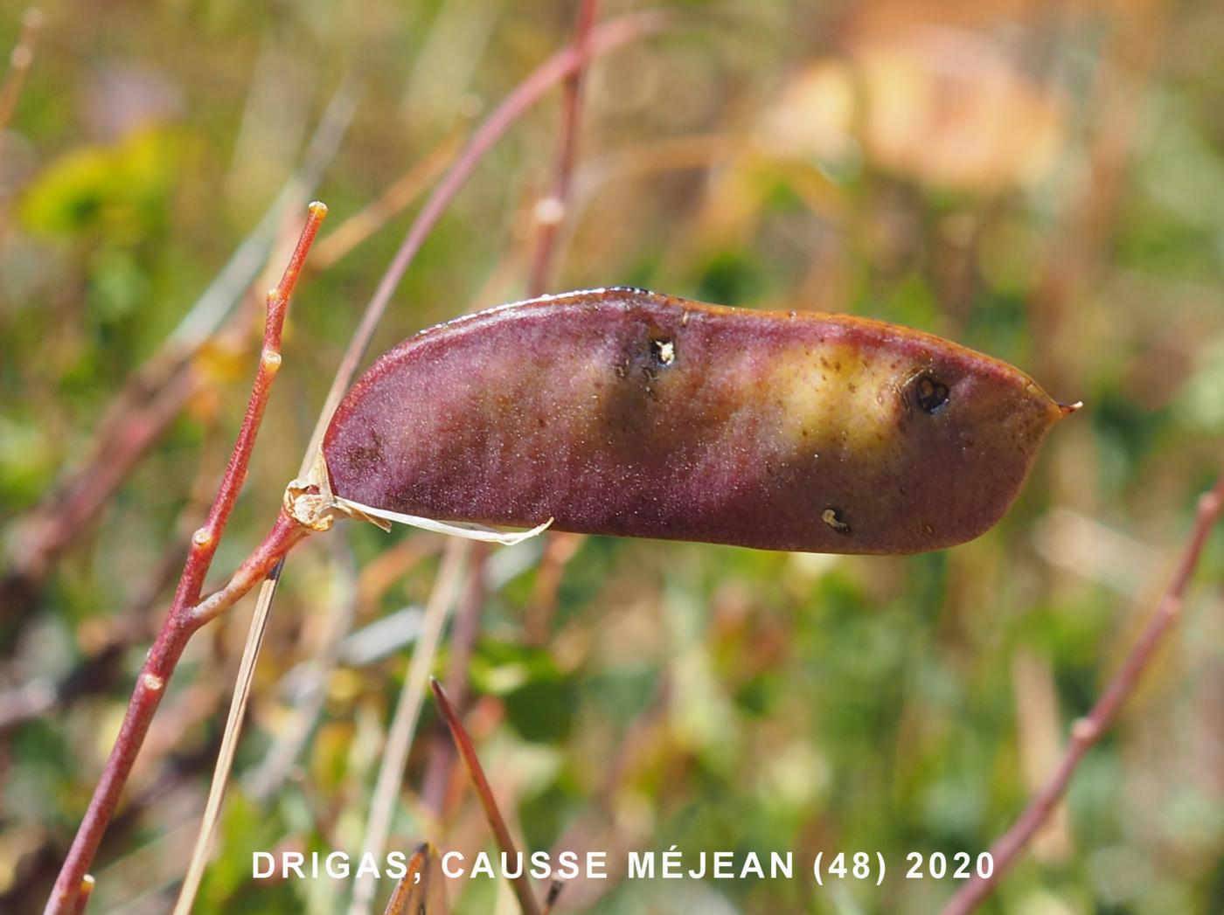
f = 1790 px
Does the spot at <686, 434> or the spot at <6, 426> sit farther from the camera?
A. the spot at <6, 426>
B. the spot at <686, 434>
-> A
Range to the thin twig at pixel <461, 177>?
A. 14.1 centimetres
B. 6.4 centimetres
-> B
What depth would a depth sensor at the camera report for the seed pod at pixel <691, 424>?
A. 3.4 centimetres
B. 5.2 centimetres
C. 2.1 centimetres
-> B
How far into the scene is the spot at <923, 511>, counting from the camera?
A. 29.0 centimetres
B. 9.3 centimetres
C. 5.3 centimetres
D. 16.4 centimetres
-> C
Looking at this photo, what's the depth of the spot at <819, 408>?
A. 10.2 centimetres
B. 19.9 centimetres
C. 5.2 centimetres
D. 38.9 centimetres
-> C
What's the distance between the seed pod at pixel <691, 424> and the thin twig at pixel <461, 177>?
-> 1.7 centimetres.
